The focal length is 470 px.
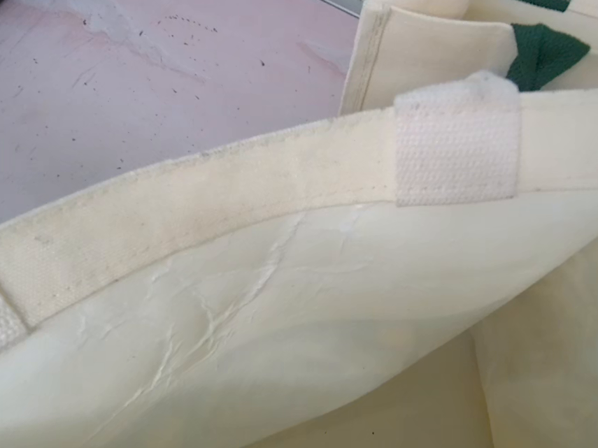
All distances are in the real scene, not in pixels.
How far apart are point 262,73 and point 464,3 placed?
0.289 meters

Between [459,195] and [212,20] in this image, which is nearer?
[459,195]

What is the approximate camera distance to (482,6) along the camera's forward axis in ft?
0.843

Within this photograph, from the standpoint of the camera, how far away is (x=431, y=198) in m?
0.159

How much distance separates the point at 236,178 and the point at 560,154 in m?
0.108

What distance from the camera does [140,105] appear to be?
46.5cm

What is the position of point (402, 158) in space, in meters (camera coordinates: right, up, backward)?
(0.034, 0.020, -0.151)

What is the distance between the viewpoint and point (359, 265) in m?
0.177

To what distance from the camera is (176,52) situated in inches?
19.34

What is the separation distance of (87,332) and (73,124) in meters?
0.357

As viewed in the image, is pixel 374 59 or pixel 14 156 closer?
pixel 374 59

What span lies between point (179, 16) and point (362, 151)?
1.396ft

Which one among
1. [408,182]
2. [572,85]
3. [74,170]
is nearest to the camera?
[408,182]

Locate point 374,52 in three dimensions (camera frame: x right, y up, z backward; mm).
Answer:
(38, 77, -232)

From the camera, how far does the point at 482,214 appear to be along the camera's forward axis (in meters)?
0.165

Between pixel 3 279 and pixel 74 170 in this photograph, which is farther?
pixel 74 170

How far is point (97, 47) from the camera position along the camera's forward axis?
1.599 ft

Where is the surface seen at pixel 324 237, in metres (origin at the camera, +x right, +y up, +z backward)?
(0.010, -0.005, -0.166)

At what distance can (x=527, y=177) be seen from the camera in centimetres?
15.7

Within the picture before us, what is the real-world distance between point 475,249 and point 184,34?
0.417m

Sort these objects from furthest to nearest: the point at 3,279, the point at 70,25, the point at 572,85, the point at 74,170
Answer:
1. the point at 70,25
2. the point at 74,170
3. the point at 572,85
4. the point at 3,279

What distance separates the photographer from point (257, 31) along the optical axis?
20.00 inches

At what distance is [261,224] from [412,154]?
0.054 metres
